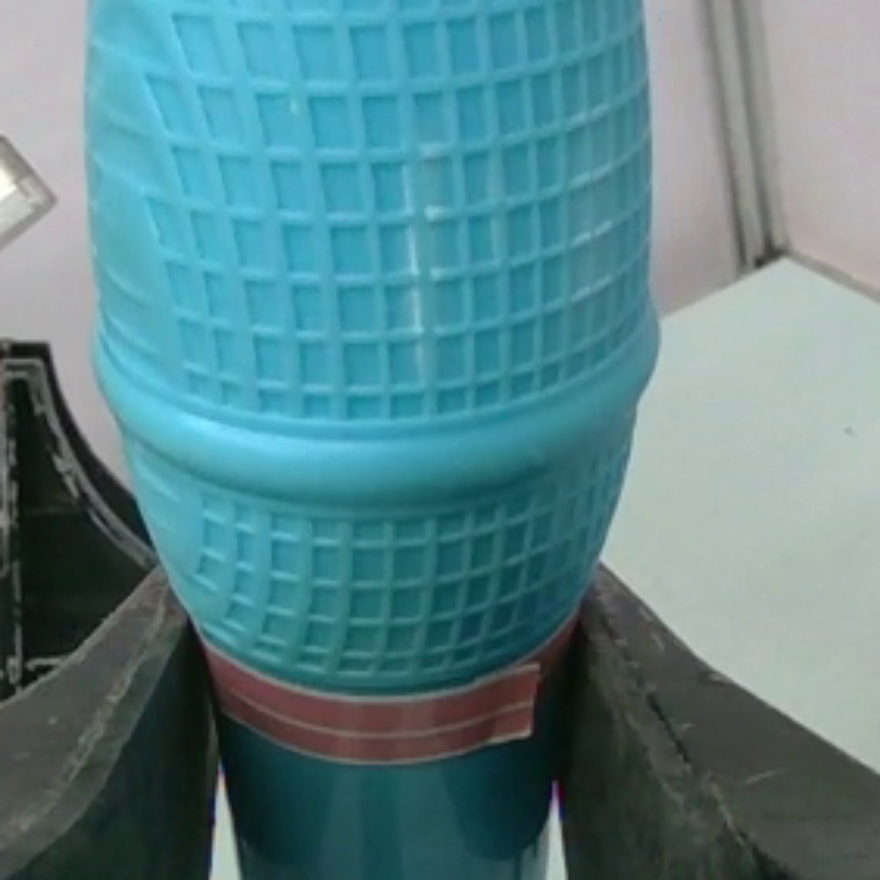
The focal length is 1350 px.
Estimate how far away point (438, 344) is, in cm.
8.9
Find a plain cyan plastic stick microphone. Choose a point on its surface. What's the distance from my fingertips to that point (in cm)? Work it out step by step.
Where the fingertips would meet: pixel (389, 582), depth ~ 14.9 cm
Plain cyan plastic stick microphone: pixel (369, 63), depth ~ 8.1 cm
Forward = object depth - fingertip depth = 8.1 - 14.9 = -6.8 cm
Right of the fingertips ~ -0.1 cm
Down from the fingertips ~ -3.9 cm
Total distance = sqrt(forward**2 + right**2 + down**2) = sqrt((-6.8)**2 + (-0.1)**2 + (-3.9)**2) = 7.8 cm
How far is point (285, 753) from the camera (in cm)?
11.5
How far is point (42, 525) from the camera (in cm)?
34.4
